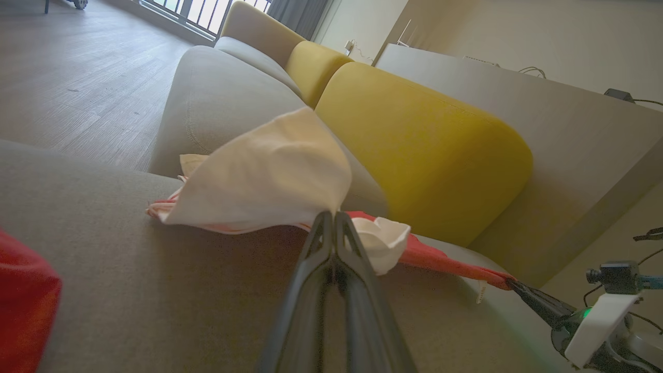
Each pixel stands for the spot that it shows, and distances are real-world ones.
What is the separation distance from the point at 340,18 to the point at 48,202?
2881 millimetres

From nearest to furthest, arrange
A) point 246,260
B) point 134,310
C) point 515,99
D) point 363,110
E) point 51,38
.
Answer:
point 134,310 → point 246,260 → point 515,99 → point 363,110 → point 51,38

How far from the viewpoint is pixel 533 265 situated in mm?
693

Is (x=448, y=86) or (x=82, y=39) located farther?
(x=82, y=39)

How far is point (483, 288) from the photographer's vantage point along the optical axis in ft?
1.193

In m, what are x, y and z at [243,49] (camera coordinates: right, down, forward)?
(-0.585, -0.886, 1.721)

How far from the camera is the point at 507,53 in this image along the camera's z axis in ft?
4.056

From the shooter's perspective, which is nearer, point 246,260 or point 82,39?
point 246,260

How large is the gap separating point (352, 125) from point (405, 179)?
1.421 feet

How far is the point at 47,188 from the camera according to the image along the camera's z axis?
181 millimetres

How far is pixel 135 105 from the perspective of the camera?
1.135 metres

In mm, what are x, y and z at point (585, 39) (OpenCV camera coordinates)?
(1042, -571, 965)

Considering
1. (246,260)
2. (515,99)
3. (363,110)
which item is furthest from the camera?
(363,110)

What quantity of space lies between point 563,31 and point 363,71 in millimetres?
880

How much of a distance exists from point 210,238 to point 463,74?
121.2 cm

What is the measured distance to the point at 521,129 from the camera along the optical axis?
0.821 metres

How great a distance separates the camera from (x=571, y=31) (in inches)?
40.00

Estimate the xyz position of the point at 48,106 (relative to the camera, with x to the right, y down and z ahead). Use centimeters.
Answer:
(-96.7, -24.9, 82.3)

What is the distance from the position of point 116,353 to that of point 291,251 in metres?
0.146

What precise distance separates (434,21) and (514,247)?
166.1 centimetres

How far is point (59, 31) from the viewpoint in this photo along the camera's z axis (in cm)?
136.2

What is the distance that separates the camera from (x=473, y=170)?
665 millimetres

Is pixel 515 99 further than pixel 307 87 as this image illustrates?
No
